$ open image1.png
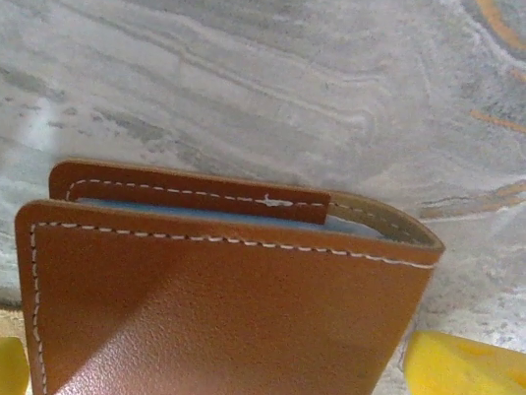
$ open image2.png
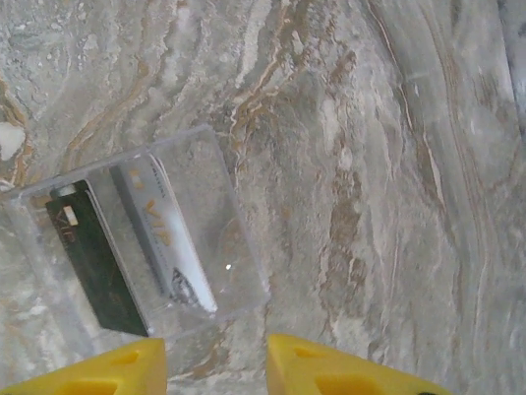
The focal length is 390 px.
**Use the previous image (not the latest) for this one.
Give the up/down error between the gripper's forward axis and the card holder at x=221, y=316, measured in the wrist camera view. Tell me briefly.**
Moving 2.3cm up aligns it.

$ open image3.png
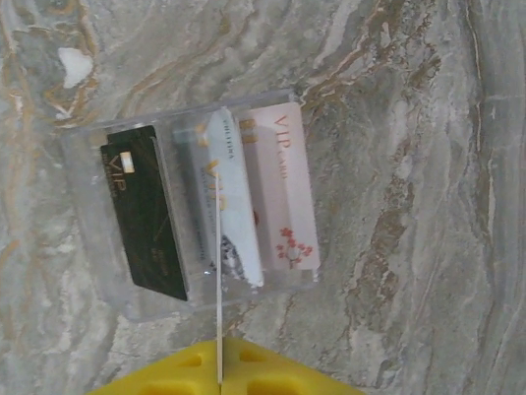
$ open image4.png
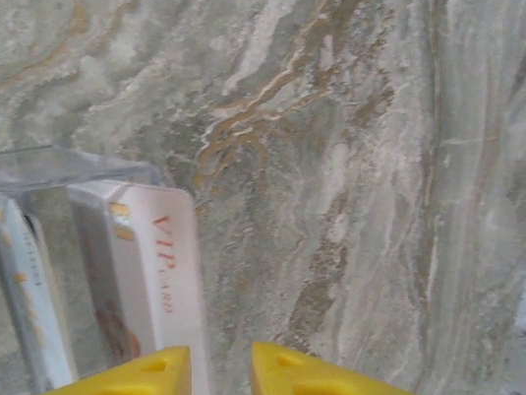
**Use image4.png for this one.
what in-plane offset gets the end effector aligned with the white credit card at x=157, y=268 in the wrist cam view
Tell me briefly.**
Go 1.7cm to the left and 1.0cm up.

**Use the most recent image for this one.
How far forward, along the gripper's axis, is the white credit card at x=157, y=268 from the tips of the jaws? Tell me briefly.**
Estimated 2.2cm.

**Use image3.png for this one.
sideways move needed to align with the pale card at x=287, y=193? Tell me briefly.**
Approximately 3.8cm to the right.

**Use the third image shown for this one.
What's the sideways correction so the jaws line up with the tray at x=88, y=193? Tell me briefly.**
Around 7.4cm to the left.

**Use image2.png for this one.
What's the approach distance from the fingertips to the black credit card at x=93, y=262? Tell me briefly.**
11.2cm or so.

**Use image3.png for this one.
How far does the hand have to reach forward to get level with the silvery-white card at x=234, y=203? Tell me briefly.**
Approx. 10.4cm.

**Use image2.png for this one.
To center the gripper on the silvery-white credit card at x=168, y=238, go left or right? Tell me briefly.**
Left, judging by the image.

